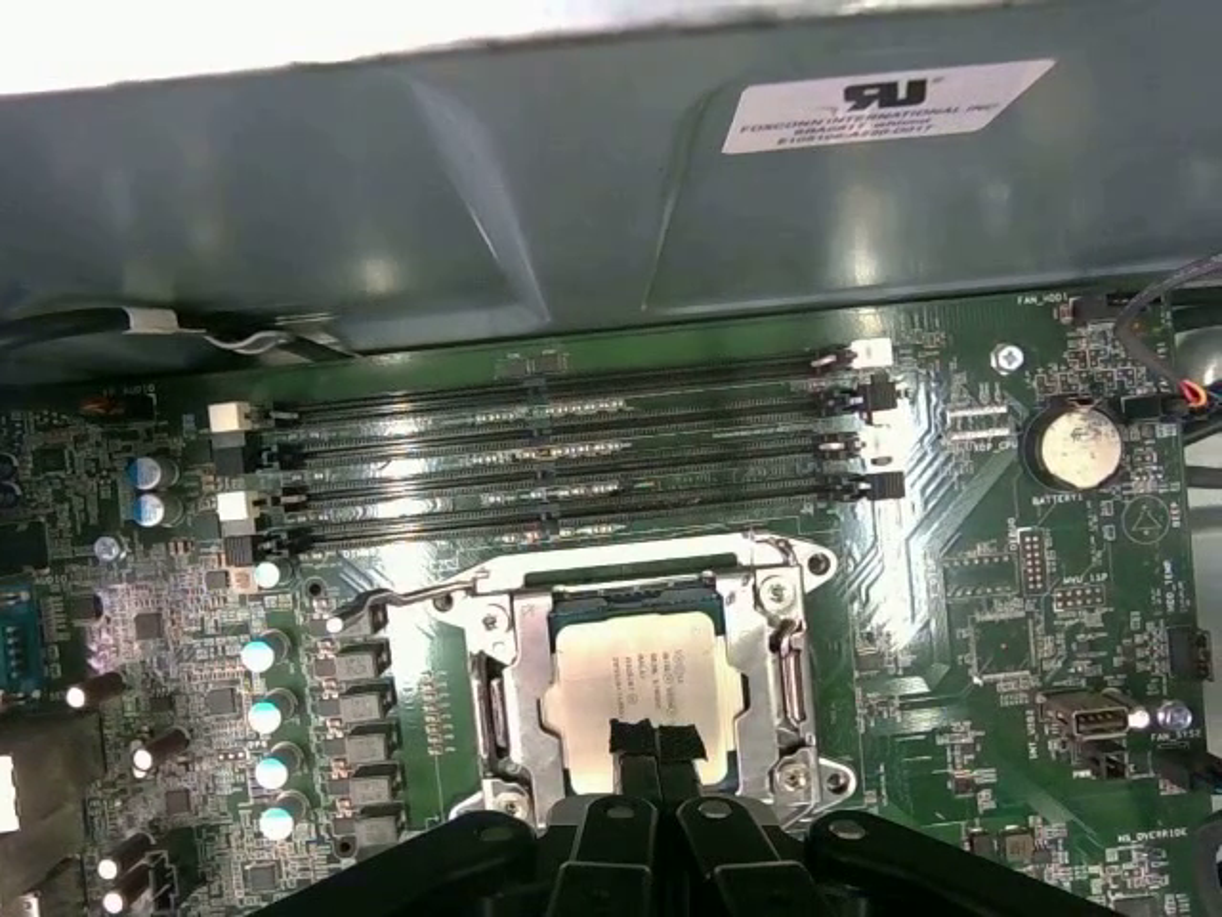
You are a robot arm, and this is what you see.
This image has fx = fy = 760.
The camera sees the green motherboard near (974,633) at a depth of 19.3cm.
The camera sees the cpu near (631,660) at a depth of 18.4cm.
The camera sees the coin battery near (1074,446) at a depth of 18.6cm.
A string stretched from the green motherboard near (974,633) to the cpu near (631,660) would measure 8.9cm.
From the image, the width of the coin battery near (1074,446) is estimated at 2.4cm.
